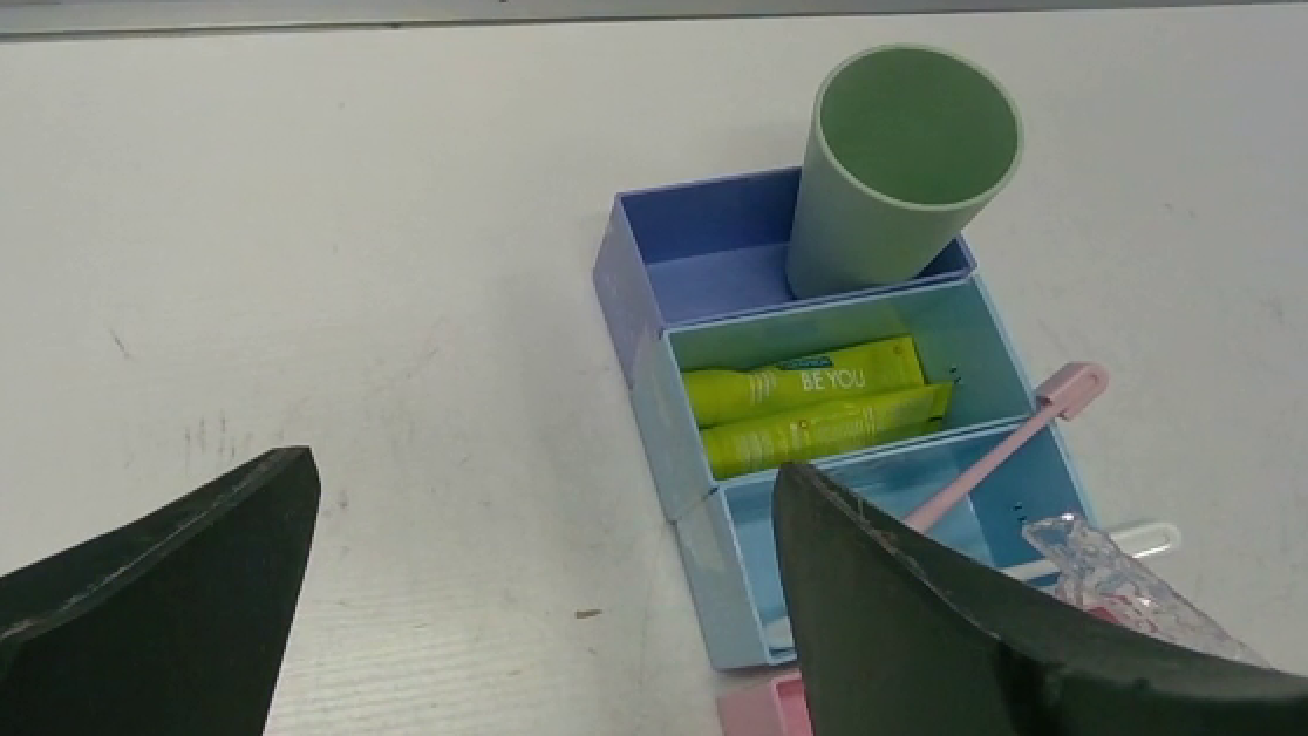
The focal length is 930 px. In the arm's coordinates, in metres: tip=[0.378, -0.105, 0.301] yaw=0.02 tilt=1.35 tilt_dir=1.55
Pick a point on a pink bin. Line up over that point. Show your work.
Pink bin: pixel (767, 723)
Spot straight below the gripper: (449, 697)
Gap right in the picture ≈ 0.122 m
Gap up in the picture ≈ -0.012 m
Picture right, in the arm's axes = (cos(yaw), sin(yaw)) = (cos(0.02), sin(0.02)) = (1.000, 0.020)
Picture up, in the arm's axes = (-sin(yaw), cos(yaw)) = (-0.020, 1.000)
Move = gap right × picture right + gap up × picture up = 0.122 × (1.000, 0.020) + (-0.012) × (-0.020, 1.000) = (0.122, -0.010) m
New position = tip + move = (0.378, -0.105) + (0.122, -0.010) = (0.500, -0.115) m
Length of the move = √(0.122² + (-0.010)²) = 0.122 m
Lined up before moving (within 0.02 m)? 0.122 ≥ 0.02, so no
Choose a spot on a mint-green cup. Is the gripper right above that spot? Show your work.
Mint-green cup: pixel (913, 148)
Spot straight below the gripper: (449, 697)
Gap right in the picture ≈ 0.197 m
Gap up in the picture ≈ 0.243 m
Picture right, in the arm's axes = (cos(yaw), sin(yaw)) = (cos(0.02), sin(0.02)) = (1.000, 0.020)
Picture up, in the arm's axes = (-sin(yaw), cos(yaw)) = (-0.020, 1.000)
Move = gap right × picture right + gap up × picture up = 0.197 × (1.000, 0.020) + 0.243 × (-0.020, 1.000) = (0.192, 0.247) m
New position = tip + move = (0.378, -0.105) + (0.192, 0.247) = (0.570, 0.142) m
Length of the move = √(0.192² + 0.247²) = 0.313 m
Lined up (within 0.02 m)? 0.313 ≥ 0.02, so no
